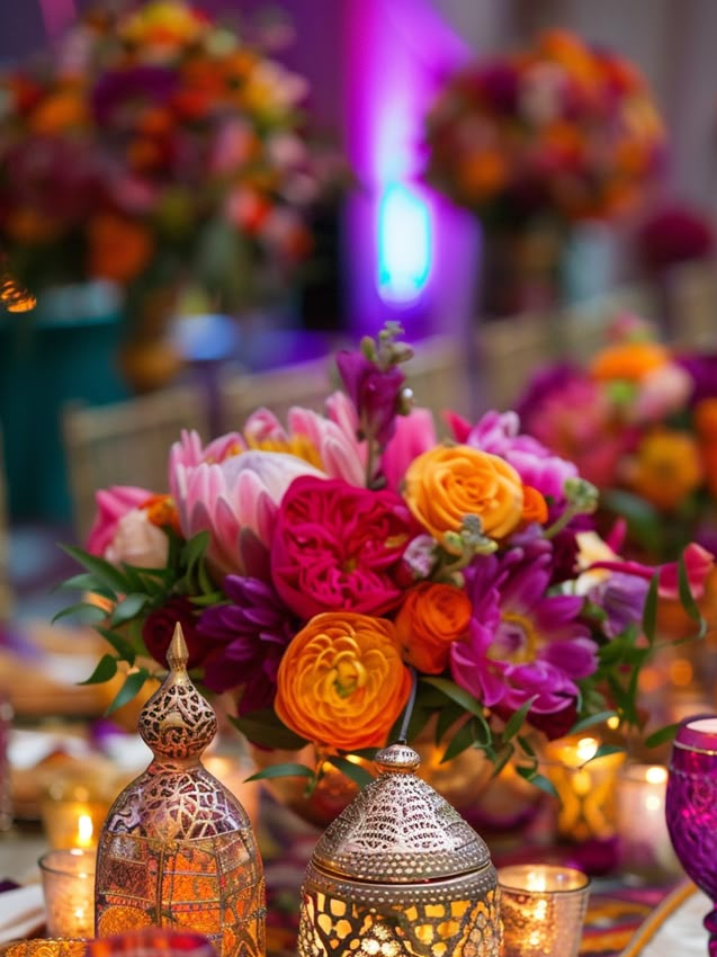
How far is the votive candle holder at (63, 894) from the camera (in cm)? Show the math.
Edges: (67, 850), (67, 938)
Physical span ≈ 5.8 cm
Span in the image = 938 - 850 = 88 px
Focal length ≈ 3070 px
Depth = focal length · physical span / span in the image = 3070 · 5.8 / 88 = 202.3 cm
